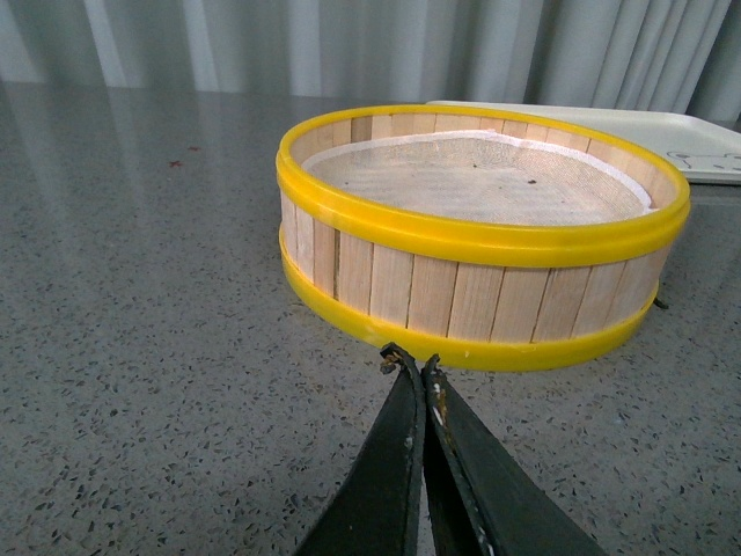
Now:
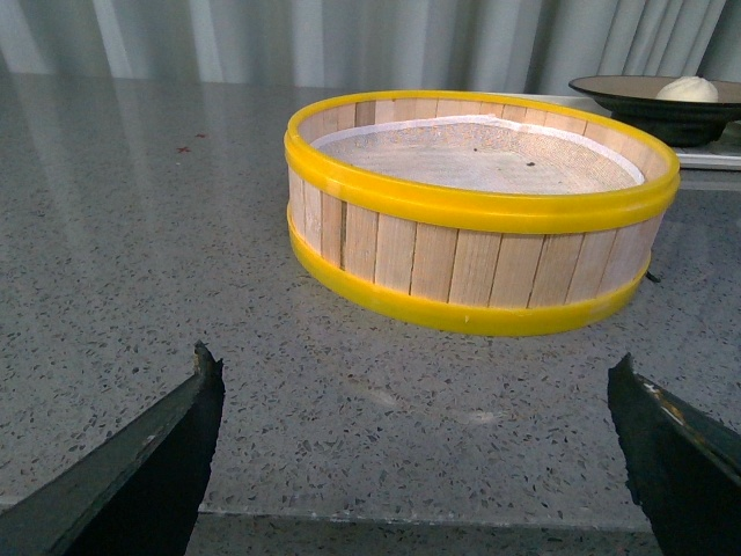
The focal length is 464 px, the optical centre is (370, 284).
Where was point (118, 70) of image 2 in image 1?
[112, 78]
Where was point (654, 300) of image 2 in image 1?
[663, 329]
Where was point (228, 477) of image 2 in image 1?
[209, 540]
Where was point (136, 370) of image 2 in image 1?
[114, 412]
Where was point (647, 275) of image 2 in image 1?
[655, 301]
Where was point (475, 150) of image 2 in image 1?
[474, 166]
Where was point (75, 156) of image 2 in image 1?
[63, 171]
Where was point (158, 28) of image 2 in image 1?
[152, 37]
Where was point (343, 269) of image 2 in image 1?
[336, 299]
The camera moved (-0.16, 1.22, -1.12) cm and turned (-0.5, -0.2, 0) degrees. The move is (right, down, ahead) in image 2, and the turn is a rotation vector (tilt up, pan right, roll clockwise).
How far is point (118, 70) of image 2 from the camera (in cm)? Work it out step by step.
In image 1: (112, 78)
Lens distortion: small
With the camera's turn undone = (112, 78) rotated by (0.5, 0.2, 0) degrees = (113, 74)
Shift in x = 113 - 118 = -5 px, too small to triangulate
Estimated depth ~ 70.6 cm
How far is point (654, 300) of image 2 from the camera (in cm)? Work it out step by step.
In image 1: (663, 329)
Lens distortion: small
With the camera's turn undone = (663, 329) rotated by (0.5, 0.2, 0) degrees = (665, 325)
Shift in y = 325 - 300 = 25 px
Pixels from centre = 325 - 284 = 41 px
Depth = (focal length * move down - pixels from centre * move ahead) / shift = (464 * 1.22 - 41 * (-1.12)) / 25 = (566.08 - (-45.92)) / 25 = 612 / 25 = 24.5 cm
